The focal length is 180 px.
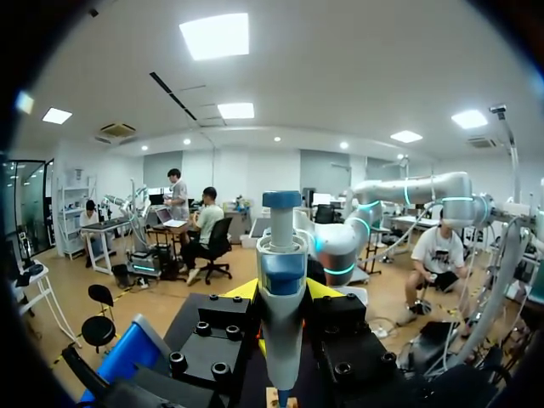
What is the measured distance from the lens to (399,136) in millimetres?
3209

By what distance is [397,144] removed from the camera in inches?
154.58

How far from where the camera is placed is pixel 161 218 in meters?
2.13

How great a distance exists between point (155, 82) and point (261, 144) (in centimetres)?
364.4

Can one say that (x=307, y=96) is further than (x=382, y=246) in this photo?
No

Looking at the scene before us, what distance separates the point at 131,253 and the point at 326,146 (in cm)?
526.8

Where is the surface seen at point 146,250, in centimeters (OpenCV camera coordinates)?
(-205.2, 58.3, 217.0)

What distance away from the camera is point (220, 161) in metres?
4.93

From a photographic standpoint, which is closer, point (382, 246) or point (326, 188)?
point (382, 246)

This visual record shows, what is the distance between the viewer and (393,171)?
570.3 centimetres

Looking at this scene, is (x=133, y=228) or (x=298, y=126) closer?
(x=133, y=228)

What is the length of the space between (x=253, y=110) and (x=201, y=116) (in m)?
1.00

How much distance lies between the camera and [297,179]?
537.1 centimetres

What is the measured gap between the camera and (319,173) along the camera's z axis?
5.46m

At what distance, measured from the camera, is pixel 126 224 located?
7.075ft

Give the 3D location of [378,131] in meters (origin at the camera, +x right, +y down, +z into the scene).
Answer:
(2.184, -1.805, 3.303)

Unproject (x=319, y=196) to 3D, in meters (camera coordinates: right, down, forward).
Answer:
(1.144, -0.460, 5.254)

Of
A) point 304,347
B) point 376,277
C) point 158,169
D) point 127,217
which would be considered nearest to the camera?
point 304,347

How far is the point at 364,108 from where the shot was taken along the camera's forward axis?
93.99 inches

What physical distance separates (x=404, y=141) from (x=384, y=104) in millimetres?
2150

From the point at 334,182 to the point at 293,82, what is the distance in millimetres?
4073

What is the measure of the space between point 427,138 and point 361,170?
9.241ft

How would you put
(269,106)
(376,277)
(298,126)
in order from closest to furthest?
(376,277), (269,106), (298,126)
